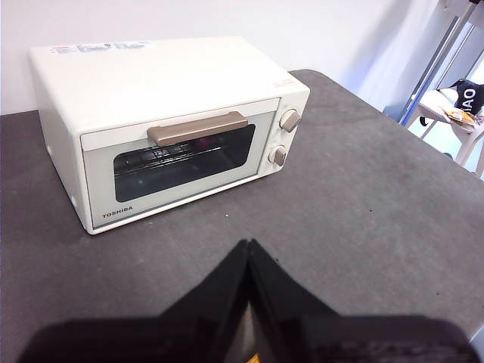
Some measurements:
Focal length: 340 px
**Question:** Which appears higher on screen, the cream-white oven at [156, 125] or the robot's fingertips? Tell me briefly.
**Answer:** In the picture, the cream-white oven at [156, 125] appears higher than the robot's fingertips.

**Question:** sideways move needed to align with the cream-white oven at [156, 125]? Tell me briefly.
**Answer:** Probably 4.4 in to the left.

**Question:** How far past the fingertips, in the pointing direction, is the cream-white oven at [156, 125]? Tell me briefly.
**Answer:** 12.1 in or so.

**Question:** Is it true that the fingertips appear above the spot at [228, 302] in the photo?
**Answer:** Yes.

